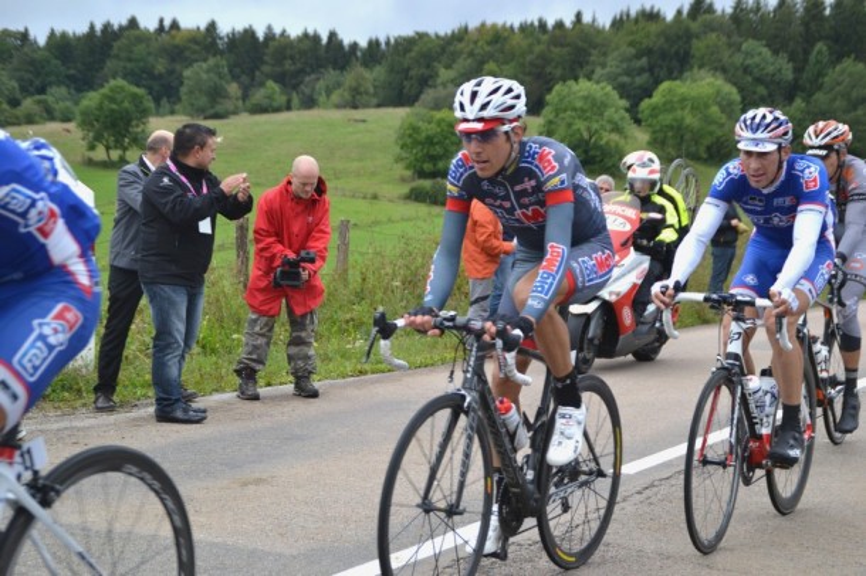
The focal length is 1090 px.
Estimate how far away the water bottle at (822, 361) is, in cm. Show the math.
Endpoints: (819, 341), (827, 377)
Actual size ≈ 25.3 cm
Apparent size = √((827 − 819)² + (377 − 341)²) = 37 px
Depth = focal length × actual size / apparent size = 1090 × 25.3 / 37 = 745.3 cm
